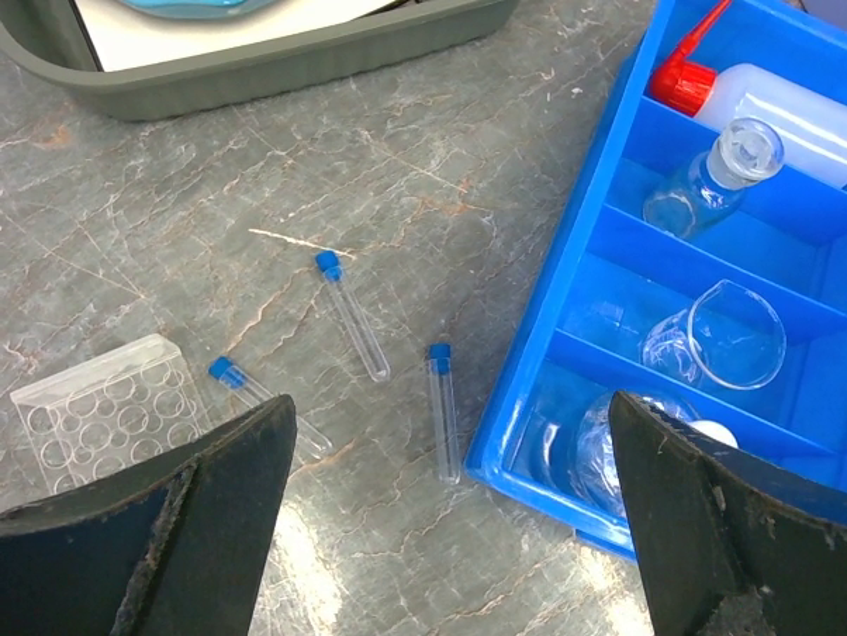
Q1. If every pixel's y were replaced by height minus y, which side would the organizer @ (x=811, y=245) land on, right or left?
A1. right

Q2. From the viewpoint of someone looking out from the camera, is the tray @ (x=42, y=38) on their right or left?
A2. left

